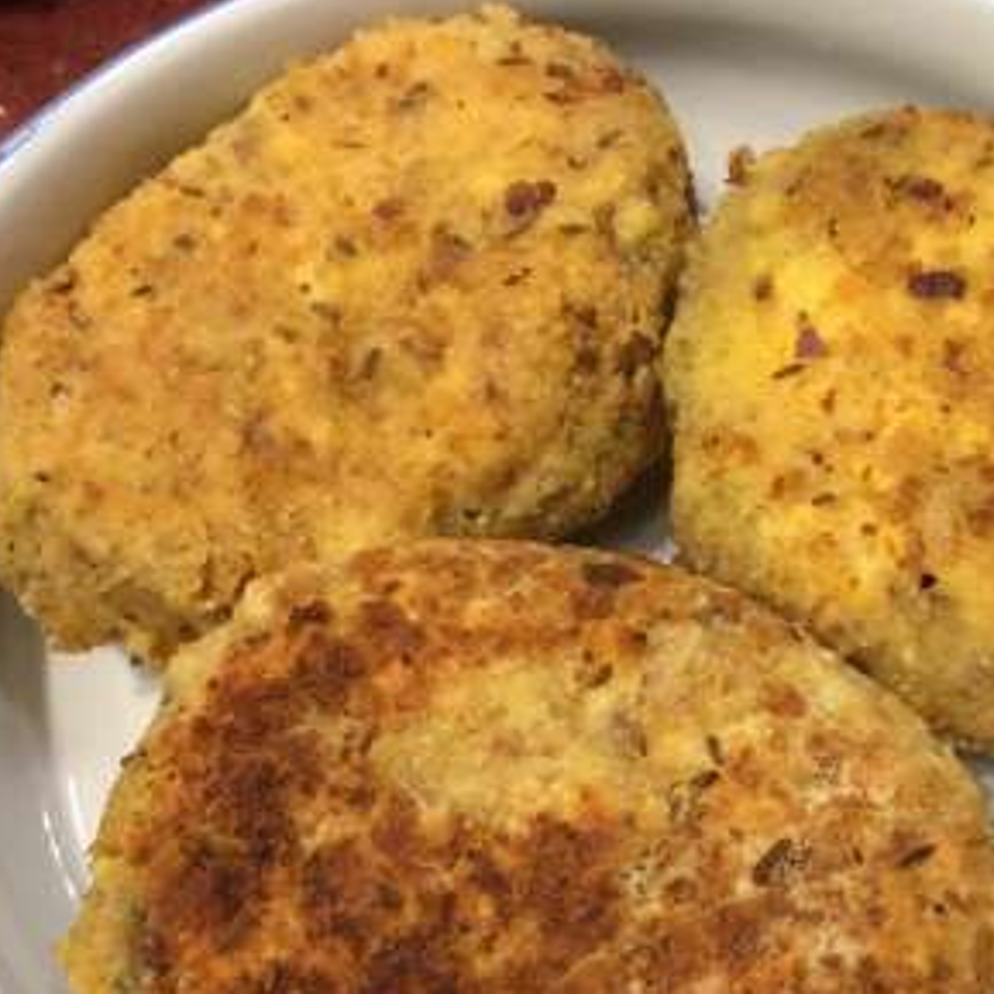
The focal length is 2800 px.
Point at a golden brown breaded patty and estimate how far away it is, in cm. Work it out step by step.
Location: (538, 796)
Edges: (125, 782), (985, 816)
Size in the image = sqrt((985 - 125)^2 + (816 - 782)^2) = 861 px
Real size: about 8.9 cm
Depth = focal length * real size / size in the image = 2800 * 8.9 / 861 = 28.9 cm
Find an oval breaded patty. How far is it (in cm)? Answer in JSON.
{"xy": [342, 331], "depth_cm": 32.1}
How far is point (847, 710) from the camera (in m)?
0.29
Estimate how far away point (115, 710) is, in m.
0.34
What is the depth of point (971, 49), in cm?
34.6
